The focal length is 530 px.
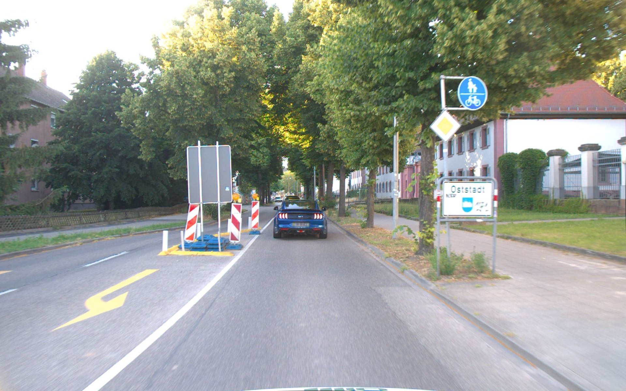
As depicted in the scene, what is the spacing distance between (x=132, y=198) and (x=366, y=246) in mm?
30882

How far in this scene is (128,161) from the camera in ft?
135

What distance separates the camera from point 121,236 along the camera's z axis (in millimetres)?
19697

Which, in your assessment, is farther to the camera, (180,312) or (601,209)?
(601,209)

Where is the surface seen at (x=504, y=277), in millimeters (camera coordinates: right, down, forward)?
(3232, 1406, 9120)

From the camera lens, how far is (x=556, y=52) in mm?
10058

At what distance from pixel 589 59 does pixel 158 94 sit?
25.1 metres

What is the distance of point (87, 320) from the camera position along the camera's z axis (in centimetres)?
641

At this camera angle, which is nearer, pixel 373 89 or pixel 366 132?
pixel 373 89

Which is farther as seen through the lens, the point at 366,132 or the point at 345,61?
the point at 366,132

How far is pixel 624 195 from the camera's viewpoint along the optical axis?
24595 mm

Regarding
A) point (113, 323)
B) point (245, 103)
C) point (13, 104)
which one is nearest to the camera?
point (113, 323)

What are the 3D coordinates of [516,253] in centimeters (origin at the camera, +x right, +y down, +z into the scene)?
(463, 135, 1229)

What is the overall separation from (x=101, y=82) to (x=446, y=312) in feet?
133

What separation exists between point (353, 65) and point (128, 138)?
109 feet

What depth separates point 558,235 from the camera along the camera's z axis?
15.1 m

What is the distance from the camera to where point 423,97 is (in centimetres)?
1074

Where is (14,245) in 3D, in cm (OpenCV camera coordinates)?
(-856, 142, 1483)

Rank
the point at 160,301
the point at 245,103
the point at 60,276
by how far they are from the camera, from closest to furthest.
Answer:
1. the point at 160,301
2. the point at 60,276
3. the point at 245,103

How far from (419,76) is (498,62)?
1545 mm

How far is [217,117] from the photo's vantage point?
103ft

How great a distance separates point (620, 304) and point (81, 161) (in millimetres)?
39626

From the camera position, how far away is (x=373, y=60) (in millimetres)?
11090
